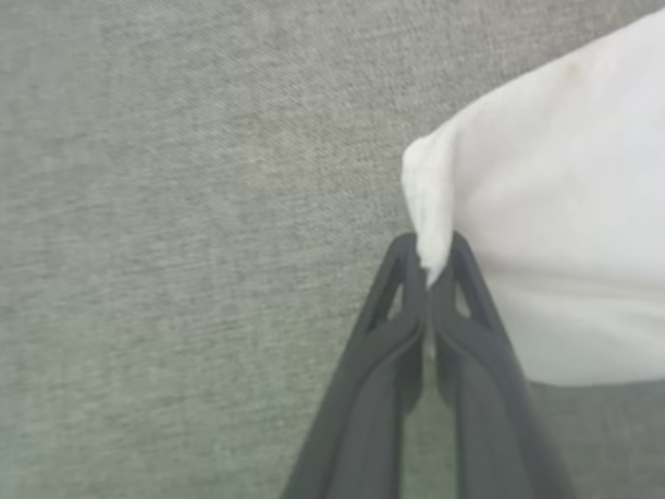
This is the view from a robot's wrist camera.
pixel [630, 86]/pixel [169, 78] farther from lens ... pixel [169, 78]
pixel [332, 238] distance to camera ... 11.6 cm
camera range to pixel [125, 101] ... 13.8 cm
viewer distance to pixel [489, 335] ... 7.5 cm
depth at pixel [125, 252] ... 13.0 cm
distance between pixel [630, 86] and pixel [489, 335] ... 6.6 cm
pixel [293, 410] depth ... 11.3 cm
